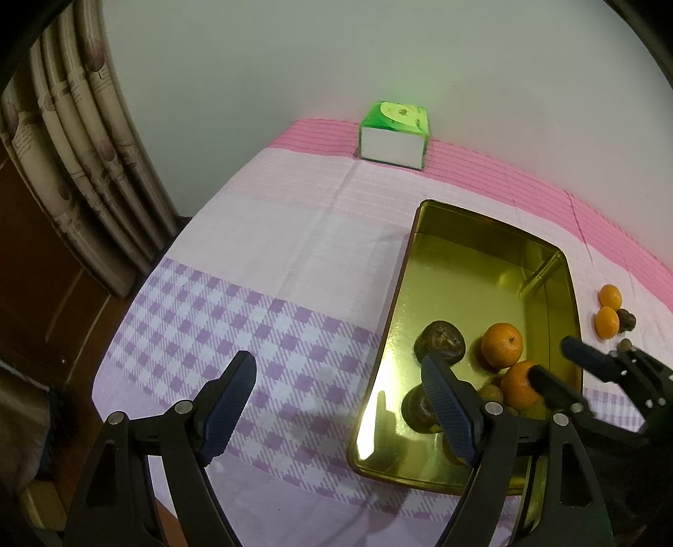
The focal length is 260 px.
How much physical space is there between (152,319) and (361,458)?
9.17 inches

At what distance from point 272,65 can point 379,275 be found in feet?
1.525

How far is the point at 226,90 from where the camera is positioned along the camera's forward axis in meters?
0.425

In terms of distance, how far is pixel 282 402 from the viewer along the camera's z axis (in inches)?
7.02

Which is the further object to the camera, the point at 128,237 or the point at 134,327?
the point at 128,237

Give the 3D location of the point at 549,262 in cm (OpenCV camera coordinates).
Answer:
(23.3, -2.4, 21.4)

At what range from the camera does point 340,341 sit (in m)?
0.204

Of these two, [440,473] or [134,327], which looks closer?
[440,473]

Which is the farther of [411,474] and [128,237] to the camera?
[128,237]

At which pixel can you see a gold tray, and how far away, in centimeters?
(488, 221), 21.9 centimeters

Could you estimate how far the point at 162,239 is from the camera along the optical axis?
883mm

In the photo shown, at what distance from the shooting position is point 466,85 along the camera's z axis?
0.959 ft

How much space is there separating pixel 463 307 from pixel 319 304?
131 millimetres

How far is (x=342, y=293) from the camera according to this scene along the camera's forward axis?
228 millimetres

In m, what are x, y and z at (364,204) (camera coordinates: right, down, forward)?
(0.033, -0.093, 0.293)

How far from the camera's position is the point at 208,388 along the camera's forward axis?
8.0 cm

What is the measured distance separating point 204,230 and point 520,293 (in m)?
0.364

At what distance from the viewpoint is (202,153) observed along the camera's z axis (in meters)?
0.609

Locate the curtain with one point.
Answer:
(84, 168)
